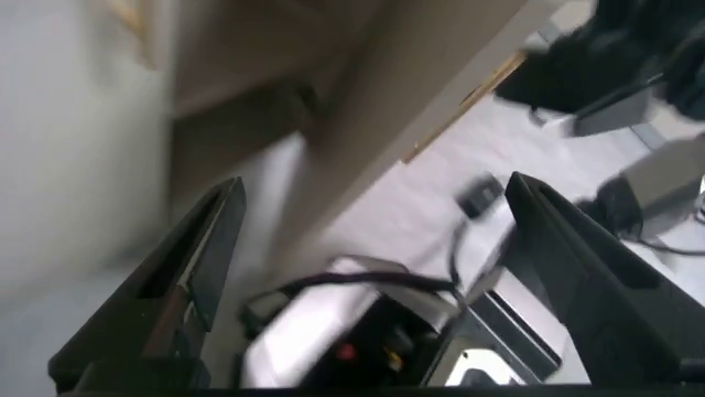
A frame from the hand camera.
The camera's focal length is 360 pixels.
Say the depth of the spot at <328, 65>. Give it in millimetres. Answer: 661
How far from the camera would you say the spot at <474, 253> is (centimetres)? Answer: 112.1
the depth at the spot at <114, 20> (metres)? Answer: 0.248
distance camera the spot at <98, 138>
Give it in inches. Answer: 13.8
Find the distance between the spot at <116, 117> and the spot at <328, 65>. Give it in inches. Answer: 16.0
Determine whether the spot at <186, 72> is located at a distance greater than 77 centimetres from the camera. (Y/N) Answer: N
